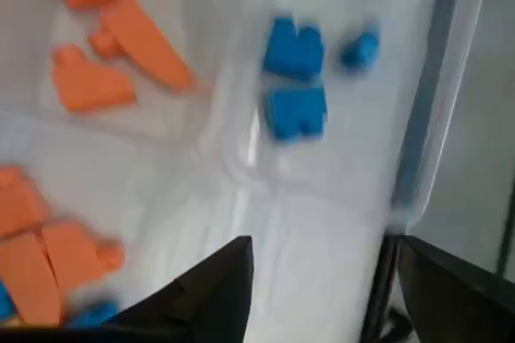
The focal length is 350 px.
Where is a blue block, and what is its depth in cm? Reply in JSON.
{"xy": [293, 61], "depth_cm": 38.5}
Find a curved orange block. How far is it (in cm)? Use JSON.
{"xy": [12, 208], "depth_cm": 31.7}
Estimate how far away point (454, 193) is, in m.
1.555
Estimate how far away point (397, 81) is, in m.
0.474
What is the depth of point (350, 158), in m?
0.460
